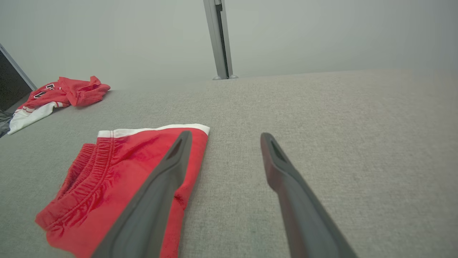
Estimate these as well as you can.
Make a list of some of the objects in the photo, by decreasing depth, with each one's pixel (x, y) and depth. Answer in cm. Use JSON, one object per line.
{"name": "red jersey", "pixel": [65, 92], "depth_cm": 44.1}
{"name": "red shorts", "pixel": [104, 176], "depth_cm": 19.2}

